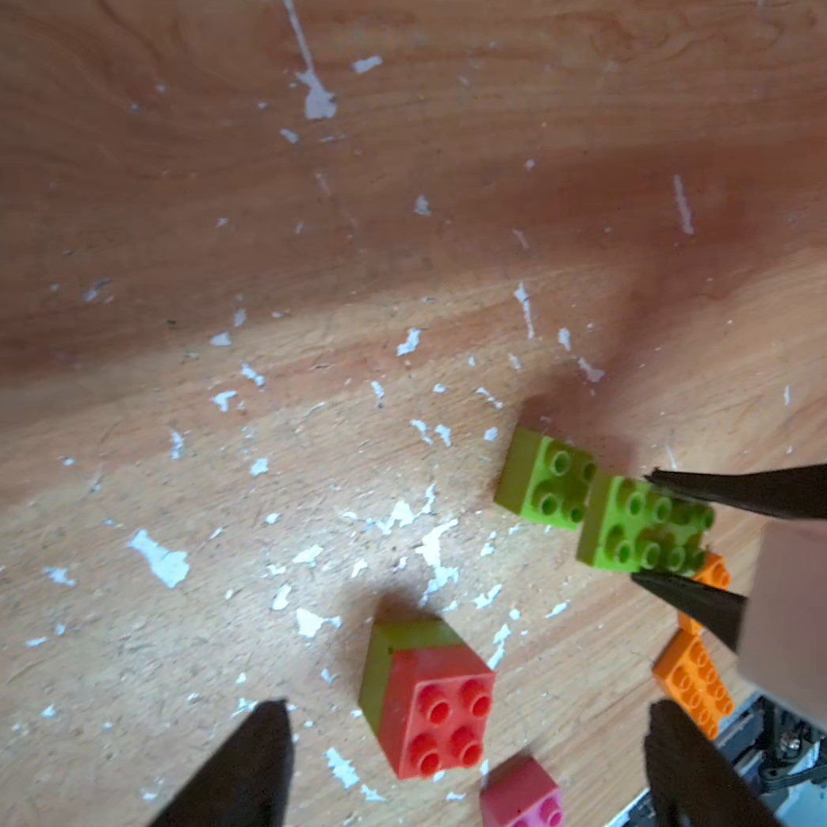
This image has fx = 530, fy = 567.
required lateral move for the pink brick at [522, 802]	Right.
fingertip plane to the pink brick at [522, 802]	8 centimeters.
